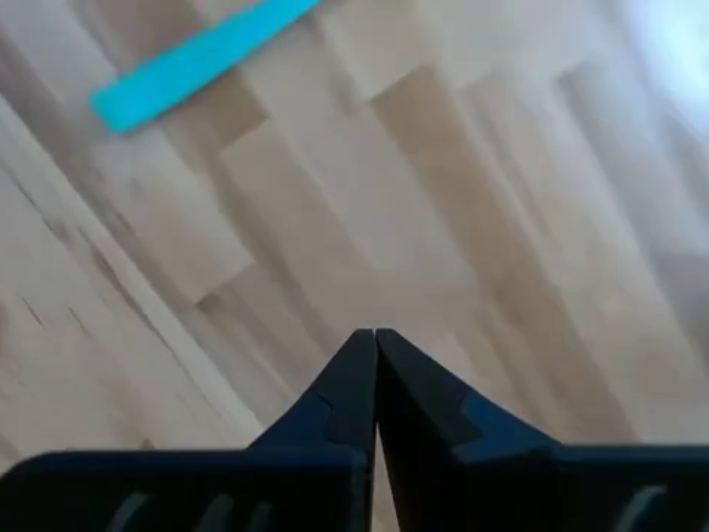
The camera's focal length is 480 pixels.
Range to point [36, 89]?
192 mm
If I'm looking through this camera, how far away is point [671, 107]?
276 mm
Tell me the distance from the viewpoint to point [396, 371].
83 mm
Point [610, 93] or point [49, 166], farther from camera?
point [610, 93]
